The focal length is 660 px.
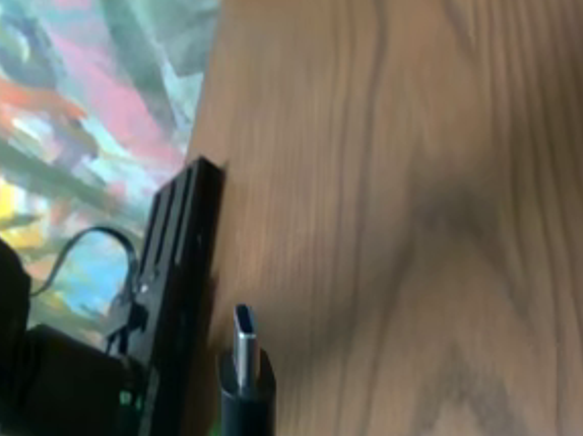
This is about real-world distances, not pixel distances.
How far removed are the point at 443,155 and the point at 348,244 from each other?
6.1 centimetres

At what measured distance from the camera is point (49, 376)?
1.032ft

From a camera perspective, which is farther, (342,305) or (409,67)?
(409,67)

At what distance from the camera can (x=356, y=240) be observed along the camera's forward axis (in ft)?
1.07

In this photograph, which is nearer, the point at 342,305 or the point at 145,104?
the point at 342,305

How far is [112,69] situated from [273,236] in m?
0.60

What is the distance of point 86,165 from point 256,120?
2.024 ft

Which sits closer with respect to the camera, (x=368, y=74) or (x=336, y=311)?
(x=336, y=311)

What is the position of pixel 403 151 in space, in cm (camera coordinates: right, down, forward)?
(5.4, -3.3, 33.7)

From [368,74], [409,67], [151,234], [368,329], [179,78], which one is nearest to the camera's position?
[368,329]

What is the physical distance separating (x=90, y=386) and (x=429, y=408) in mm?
178

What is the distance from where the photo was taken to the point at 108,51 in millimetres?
882

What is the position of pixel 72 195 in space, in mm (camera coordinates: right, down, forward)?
(-372, -38, 1089)

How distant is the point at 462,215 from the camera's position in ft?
0.92

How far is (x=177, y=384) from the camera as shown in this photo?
363 millimetres

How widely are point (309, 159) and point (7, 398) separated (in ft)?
0.71

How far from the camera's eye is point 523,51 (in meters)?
0.31

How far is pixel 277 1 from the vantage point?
0.60 m

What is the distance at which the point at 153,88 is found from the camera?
0.92 m

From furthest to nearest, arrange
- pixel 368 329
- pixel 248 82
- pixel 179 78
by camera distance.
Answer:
pixel 179 78 → pixel 248 82 → pixel 368 329

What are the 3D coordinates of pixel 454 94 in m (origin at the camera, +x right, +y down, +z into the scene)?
(0.077, -0.059, 0.330)

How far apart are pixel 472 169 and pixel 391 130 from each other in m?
0.07

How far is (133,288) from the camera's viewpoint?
1.398 ft
